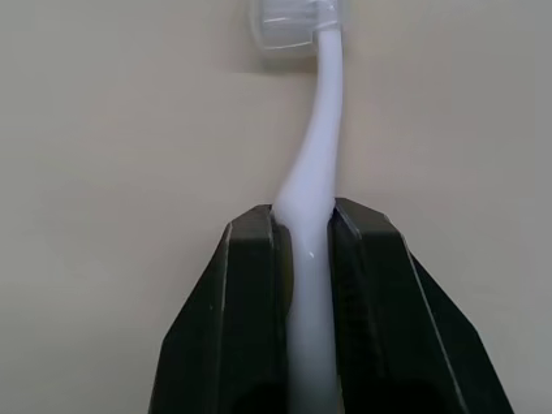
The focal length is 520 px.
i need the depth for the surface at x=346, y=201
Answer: 9.2 cm.
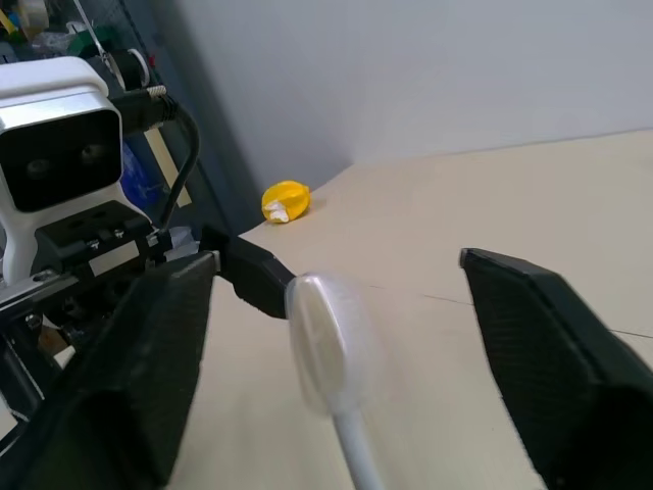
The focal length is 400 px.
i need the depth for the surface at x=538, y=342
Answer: 6.7 cm.
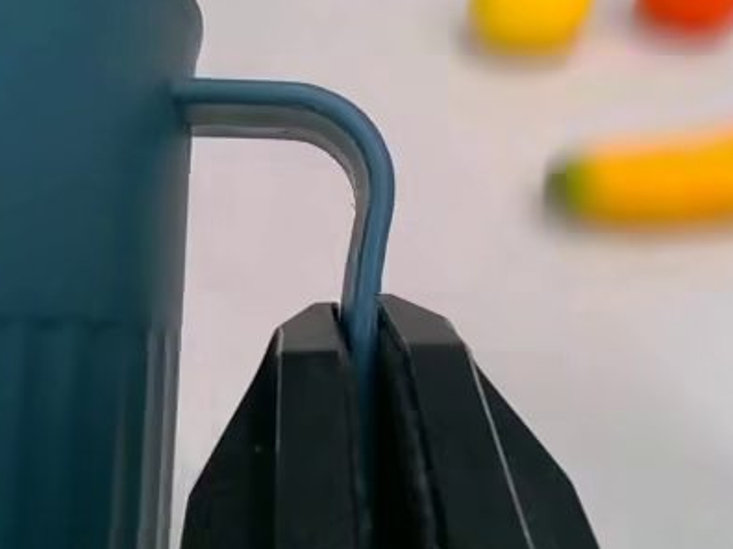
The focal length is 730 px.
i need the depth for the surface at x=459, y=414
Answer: 6.9 cm.
